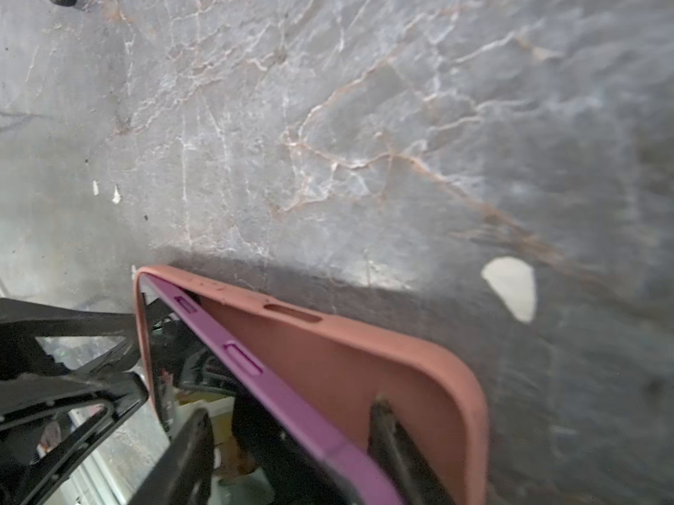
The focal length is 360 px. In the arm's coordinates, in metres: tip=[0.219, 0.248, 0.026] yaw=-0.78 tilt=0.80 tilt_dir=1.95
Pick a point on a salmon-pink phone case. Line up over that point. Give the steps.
Salmon-pink phone case: at (444, 400)
Spot straight below the gripper: (325, 399)
Error right in the picture ≈ 0.034 m
Error up in the picture ≈ 0.015 m
Picture right, in the arm's axes = (cos(yaw), sin(yaw)) = (cos(-0.78), sin(-0.78)) = (0.711, -0.703)
Picture up, in the arm's axes = (-sin(yaw), cos(yaw)) = (0.703, 0.711)
Move = error right × picture right + error up × picture up = 0.034 × (0.711, -0.703) + 0.015 × (0.703, 0.711) = (0.035, -0.013) m
Goal = tip + move = (0.219, 0.248) + (0.035, -0.013) = (0.254, 0.235) m
Length of the move = √(0.035² + (-0.013)²) = 0.037 m
Lined up before the move (within 0.02 m)? 0.037 ≥ 0.02, so no
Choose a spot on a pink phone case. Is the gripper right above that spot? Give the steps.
Pink phone case: at (353, 463)
Spot straight below the gripper: (325, 399)
Error right in the picture ≈ 0.028 m
Error up in the picture ≈ 0.015 m (as if seen from straight overhead; perspective puts the point's pixel below the landing spot)
Picture right, in the arm's axes = (cos(yaw), sin(yaw)) = (cos(-0.78), sin(-0.78)) = (0.711, -0.703)
Picture up, in the arm's axes = (-sin(yaw), cos(yaw)) = (0.703, 0.711)
Move = error right × picture right + error up × picture up = 0.028 × (0.711, -0.703) + 0.015 × (0.703, 0.711) = (0.030, -0.009) m
Goal = tip + move = (0.219, 0.248) + (0.030, -0.009) = (0.249, 0.239) m
Length of the move = √(0.030² + (-0.009)²) = 0.031 m
Lined up (within 0.02 m)? 0.031 ≥ 0.02, so no
